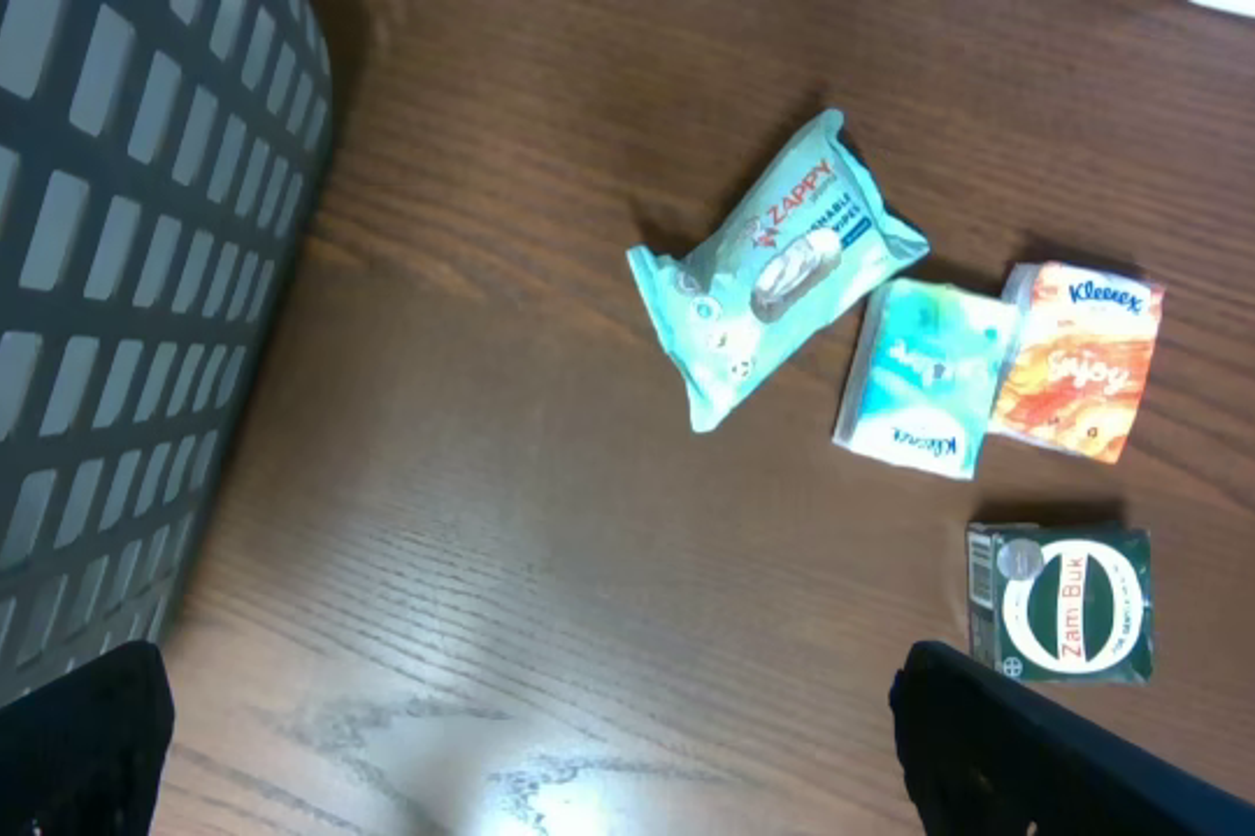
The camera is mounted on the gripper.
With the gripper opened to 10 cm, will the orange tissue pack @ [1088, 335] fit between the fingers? yes
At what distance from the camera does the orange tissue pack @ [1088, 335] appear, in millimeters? 297 mm
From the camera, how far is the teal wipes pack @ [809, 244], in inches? 11.7 in
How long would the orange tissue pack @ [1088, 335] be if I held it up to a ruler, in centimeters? 7.2 cm
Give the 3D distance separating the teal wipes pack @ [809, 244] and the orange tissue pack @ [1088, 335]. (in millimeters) 117 mm
